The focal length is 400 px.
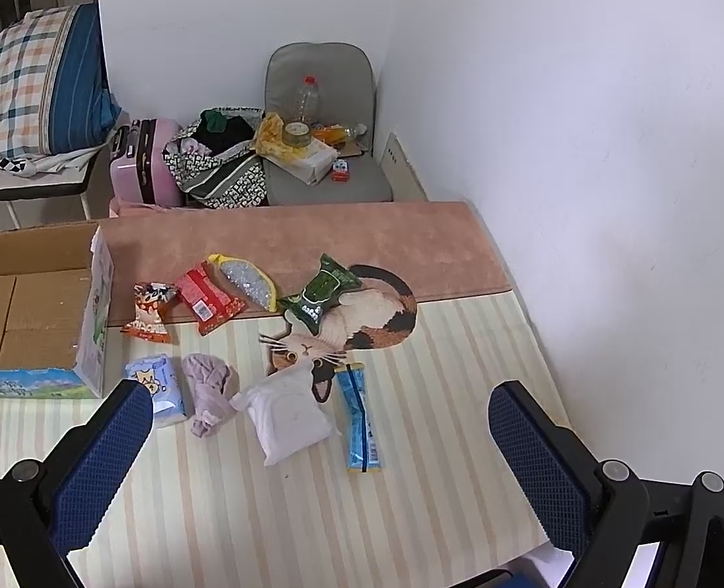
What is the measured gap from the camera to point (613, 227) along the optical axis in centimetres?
55.4

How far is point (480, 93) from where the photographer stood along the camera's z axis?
2.715 ft

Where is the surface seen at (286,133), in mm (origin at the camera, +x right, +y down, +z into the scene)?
(-236, -515, 1205)

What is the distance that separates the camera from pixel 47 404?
450 millimetres

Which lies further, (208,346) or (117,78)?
(117,78)

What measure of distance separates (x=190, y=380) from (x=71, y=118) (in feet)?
3.497

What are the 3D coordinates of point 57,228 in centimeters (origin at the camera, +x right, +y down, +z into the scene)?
(-47.8, -9.7, 49.9)

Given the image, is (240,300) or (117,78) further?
(117,78)

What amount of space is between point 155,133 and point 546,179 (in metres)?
1.191

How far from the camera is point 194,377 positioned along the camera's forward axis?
1.726 ft

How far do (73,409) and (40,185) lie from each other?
998mm

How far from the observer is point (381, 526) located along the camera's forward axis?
495mm

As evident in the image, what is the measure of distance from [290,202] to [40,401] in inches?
35.91

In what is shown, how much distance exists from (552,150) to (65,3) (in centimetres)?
432.4

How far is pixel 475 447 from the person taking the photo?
1.949 feet

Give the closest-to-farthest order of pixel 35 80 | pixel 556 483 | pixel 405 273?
pixel 556 483 < pixel 405 273 < pixel 35 80

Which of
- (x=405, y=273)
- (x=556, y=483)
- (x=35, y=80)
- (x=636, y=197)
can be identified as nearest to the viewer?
(x=556, y=483)

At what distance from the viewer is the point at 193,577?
1.293 ft

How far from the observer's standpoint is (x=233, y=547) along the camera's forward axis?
432mm

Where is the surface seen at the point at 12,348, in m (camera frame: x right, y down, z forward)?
(-0.554, 0.102, 0.465)

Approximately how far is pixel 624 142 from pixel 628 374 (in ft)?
1.188

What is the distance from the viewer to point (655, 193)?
46.4 centimetres

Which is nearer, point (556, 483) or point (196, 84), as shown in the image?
point (556, 483)
